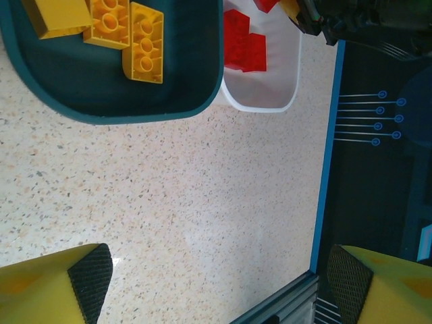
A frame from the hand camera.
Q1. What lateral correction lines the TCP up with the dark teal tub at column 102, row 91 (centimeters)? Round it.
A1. left: 10

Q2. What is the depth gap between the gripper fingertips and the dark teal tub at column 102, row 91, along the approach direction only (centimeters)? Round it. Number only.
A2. 16

